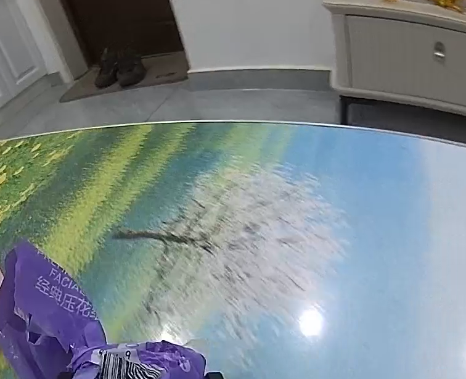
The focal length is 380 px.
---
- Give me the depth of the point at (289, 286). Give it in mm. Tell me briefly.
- Maybe 161 millimeters.
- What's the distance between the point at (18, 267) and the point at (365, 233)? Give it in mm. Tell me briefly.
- Somewhere around 154 millimeters.
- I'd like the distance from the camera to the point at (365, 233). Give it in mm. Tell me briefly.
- 181 millimeters, roughly.
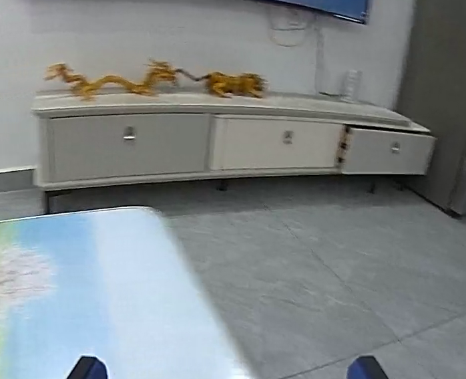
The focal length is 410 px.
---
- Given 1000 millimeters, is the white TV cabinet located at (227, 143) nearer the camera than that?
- No.
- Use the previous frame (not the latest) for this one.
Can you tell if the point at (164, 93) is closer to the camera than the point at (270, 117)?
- No.
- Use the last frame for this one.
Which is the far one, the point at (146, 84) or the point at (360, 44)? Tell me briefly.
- The point at (360, 44), it's more distant.
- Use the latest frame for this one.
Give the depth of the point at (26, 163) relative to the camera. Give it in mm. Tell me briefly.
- I'd say 1536 millimeters.
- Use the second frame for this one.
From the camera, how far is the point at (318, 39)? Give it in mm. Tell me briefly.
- About 1841 millimeters.
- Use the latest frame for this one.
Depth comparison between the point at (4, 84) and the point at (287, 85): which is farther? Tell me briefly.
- My answer is the point at (287, 85).
